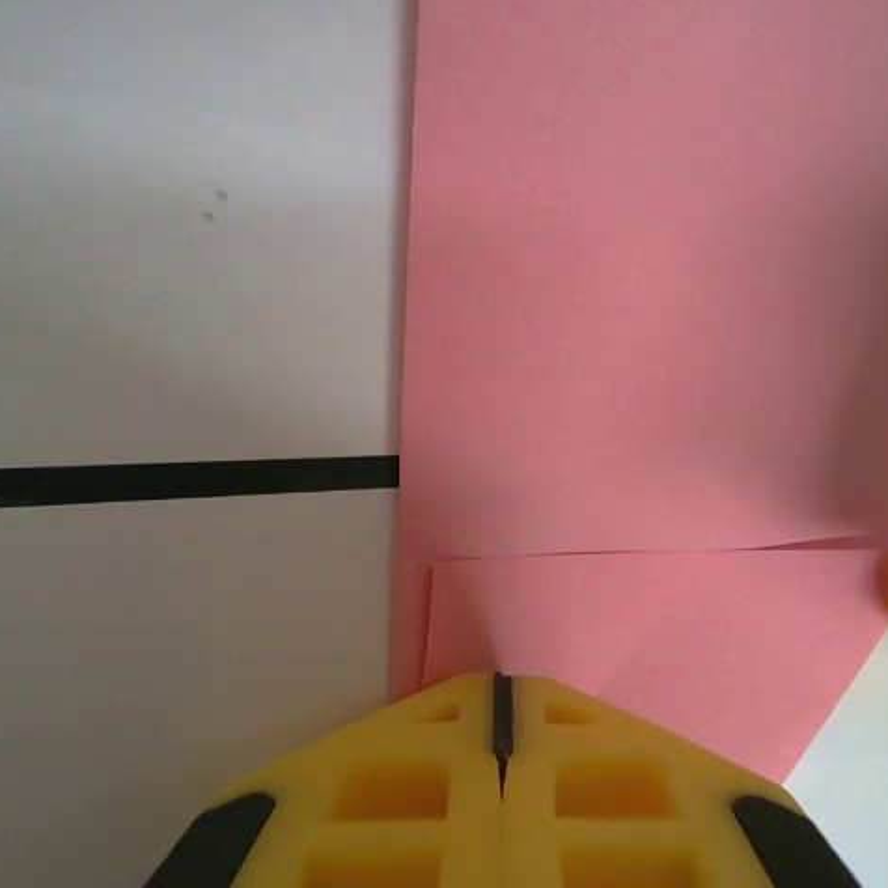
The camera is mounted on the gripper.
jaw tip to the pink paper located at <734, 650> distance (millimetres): 40
